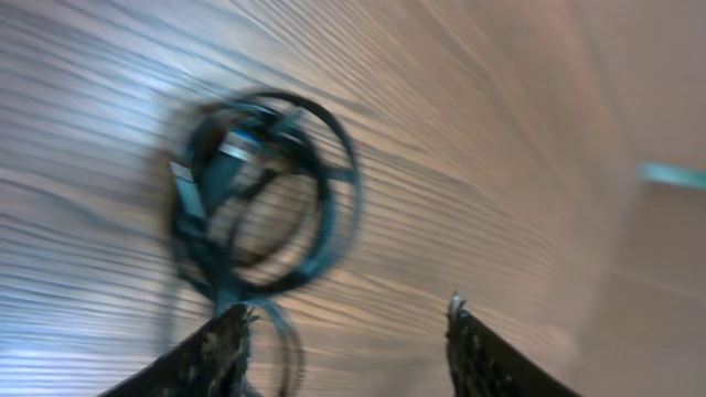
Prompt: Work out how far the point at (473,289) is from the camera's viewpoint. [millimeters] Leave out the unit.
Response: 426

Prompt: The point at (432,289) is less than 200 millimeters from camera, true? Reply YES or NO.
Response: NO

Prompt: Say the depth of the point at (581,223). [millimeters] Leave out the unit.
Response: 599

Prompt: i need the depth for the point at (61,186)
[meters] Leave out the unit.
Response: 0.167

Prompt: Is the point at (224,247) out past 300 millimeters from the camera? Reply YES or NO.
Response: NO

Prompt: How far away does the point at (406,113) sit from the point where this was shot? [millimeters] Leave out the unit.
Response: 292

